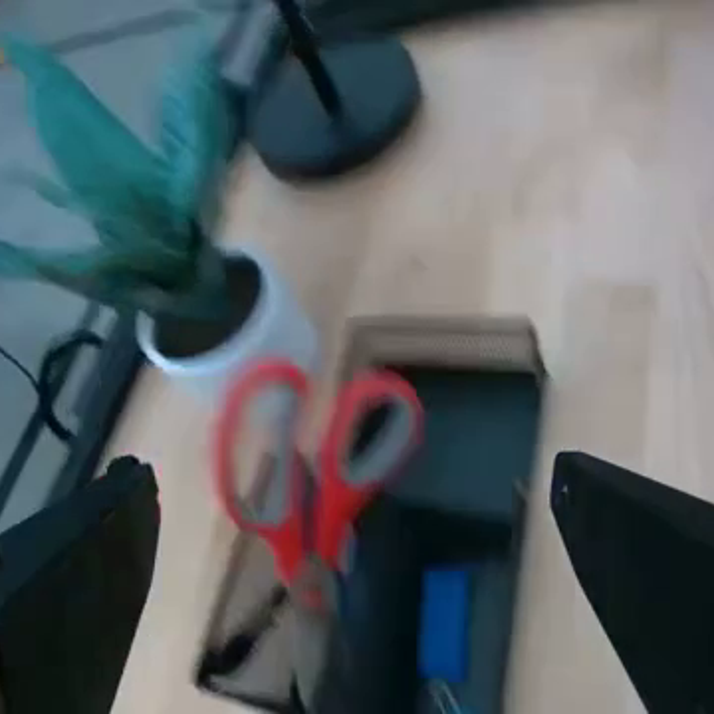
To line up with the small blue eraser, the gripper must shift right.
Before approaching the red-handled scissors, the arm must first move 4 millimetres left and 91 millimetres down.
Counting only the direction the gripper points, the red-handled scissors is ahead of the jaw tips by 132 millimetres.
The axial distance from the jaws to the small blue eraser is 169 millimetres.
